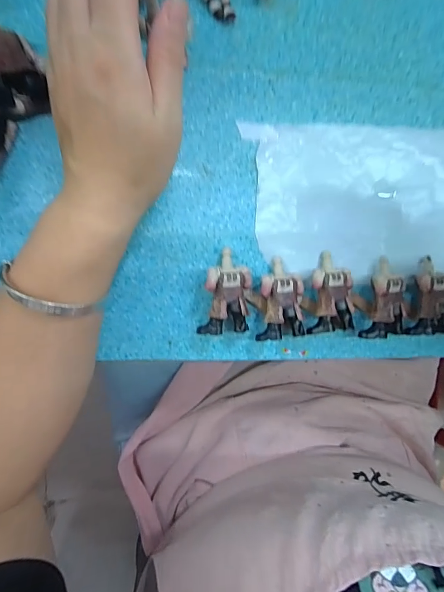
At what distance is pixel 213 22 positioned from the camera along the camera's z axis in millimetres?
222

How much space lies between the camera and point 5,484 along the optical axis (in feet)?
0.673

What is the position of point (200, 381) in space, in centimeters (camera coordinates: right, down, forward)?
(-2.7, 9.8, 39.5)

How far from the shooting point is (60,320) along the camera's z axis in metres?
0.192

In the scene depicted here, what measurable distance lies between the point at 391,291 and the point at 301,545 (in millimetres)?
174

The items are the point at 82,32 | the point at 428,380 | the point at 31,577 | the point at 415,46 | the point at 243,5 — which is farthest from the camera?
the point at 428,380

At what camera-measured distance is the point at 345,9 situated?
9.21 inches

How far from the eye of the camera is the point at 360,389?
419mm

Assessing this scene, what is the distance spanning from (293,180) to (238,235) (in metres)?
0.058

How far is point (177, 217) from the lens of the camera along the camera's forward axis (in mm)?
239

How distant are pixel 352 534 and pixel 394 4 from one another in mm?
354

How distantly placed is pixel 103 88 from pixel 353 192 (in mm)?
188

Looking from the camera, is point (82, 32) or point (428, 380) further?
point (428, 380)

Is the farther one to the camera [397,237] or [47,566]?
[397,237]

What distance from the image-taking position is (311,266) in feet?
0.851

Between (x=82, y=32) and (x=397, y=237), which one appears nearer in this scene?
(x=82, y=32)

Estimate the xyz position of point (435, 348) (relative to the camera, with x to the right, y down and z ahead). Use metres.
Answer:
(0.177, 0.042, 0.289)

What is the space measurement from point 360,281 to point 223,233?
115mm

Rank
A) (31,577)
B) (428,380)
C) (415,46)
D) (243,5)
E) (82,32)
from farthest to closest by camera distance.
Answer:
1. (428,380)
2. (415,46)
3. (243,5)
4. (31,577)
5. (82,32)

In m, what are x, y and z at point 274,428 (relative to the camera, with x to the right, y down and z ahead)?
(0.053, 0.133, 0.351)

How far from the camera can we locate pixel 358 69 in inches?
9.54

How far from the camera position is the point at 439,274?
266 millimetres

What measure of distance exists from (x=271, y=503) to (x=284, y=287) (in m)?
0.146
